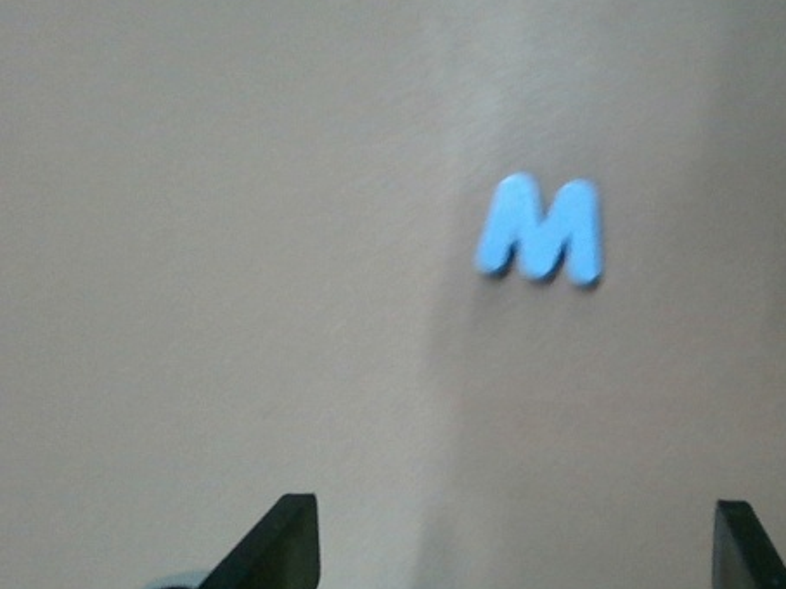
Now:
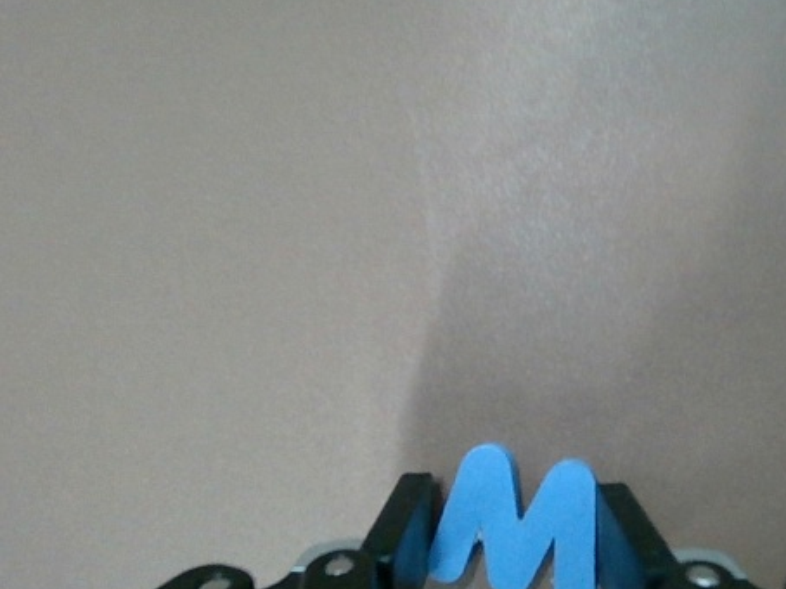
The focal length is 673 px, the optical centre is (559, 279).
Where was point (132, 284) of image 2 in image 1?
[206, 98]
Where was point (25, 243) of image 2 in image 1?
[116, 78]
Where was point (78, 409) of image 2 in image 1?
[177, 194]
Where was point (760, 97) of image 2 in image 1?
out of view
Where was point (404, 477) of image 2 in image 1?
on the gripper
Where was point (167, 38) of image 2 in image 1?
out of view
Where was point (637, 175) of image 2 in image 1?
out of view
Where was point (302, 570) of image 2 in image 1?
on the gripper
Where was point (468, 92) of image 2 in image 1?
out of view
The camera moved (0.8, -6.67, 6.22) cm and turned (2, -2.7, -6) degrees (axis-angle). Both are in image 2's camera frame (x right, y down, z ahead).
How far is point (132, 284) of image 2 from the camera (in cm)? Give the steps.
Same point in image 1: (206, 98)
Lens distortion: small
With the camera's turn undone = (206, 98) rotated by (-2, 2.7, 6) degrees = (267, 94)
Disparity in y = 94 − 284 = -190 px
Pixels from centre = 94 − 279 = -185 px
Depth = (focal length × move down − pixels from centre × move ahead) / disparity = (673 × (-6.67) − (-185) × 6.22) / (-190) = (-4488.91 − (-1150.7)) / (-190) = -3338.21 / (-190) = 17.6 cm
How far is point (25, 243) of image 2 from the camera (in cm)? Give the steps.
Same point in image 1: (116, 78)
Lens distortion: small
With the camera's turn undone = (116, 78) rotated by (-2, 2.7, 6) degrees = (185, 67)
Disparity in y = 67 − 243 = -176 px
Pixels from centre = 67 − 279 = -212 px
Depth = (focal length × move down − pixels from centre × move ahead) / disparity = (673 × (-6.67) − (-212) × 6.22) / (-176) = (-4488.91 − (-1318.64)) / (-176) = -3170.27 / (-176) = 18.0 cm
